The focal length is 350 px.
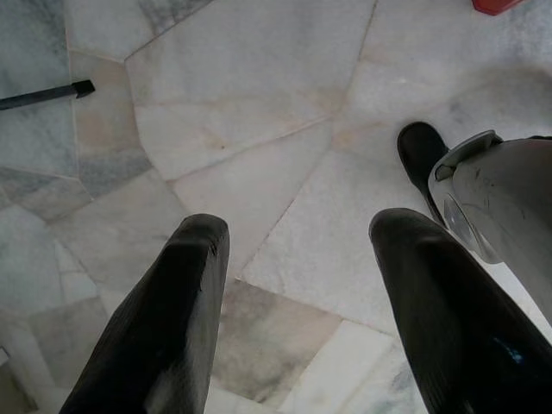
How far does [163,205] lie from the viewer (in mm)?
719

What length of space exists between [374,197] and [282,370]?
44.5 centimetres

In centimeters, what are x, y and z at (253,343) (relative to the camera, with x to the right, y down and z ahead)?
(-5.8, 30.4, 77.9)

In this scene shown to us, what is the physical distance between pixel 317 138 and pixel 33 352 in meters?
0.957

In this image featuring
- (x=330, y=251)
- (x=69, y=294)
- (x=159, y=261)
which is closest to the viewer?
(x=159, y=261)

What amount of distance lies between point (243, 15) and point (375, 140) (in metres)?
0.305

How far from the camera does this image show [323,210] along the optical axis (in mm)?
659

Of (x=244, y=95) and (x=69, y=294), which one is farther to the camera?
(x=69, y=294)

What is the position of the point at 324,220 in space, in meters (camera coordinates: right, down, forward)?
(0.085, 0.026, 0.664)

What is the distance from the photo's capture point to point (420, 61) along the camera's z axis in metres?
0.565

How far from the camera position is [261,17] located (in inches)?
22.83

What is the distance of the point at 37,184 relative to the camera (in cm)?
77.0

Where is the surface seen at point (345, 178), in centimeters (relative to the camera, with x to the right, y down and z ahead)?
(11.9, -5.2, 63.6)

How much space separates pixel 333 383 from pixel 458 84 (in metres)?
0.644

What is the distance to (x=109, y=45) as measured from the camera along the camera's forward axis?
25.12 inches

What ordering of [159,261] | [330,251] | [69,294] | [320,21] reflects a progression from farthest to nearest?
1. [69,294]
2. [330,251]
3. [320,21]
4. [159,261]

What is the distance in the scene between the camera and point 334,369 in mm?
760

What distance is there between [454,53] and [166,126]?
0.513m

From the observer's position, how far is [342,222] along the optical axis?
2.161 feet

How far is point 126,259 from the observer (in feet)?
2.574

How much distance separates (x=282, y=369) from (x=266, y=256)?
27.8 cm

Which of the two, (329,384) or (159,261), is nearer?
(159,261)

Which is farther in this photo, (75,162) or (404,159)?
(75,162)
